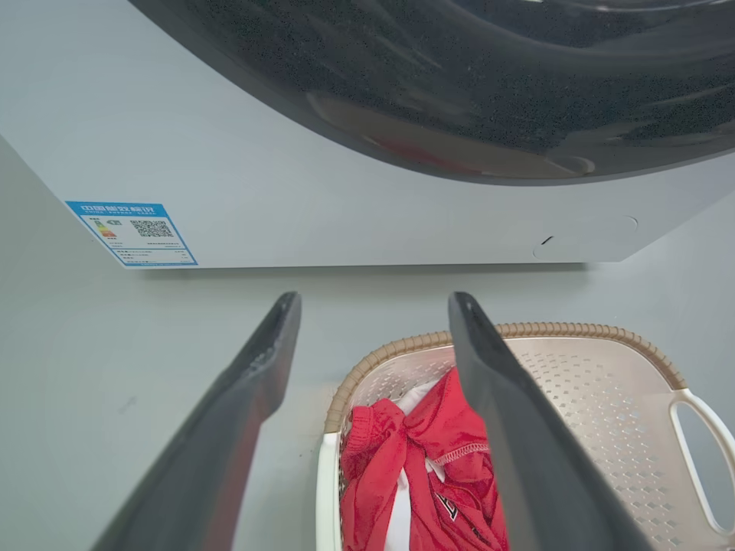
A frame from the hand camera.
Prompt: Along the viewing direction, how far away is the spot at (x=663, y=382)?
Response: 30.8 centimeters

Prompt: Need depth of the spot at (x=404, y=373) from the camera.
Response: 31.7 centimeters

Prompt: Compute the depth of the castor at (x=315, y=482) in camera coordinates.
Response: This image doesn't seem to have a castor in it.

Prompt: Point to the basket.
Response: (x=593, y=383)

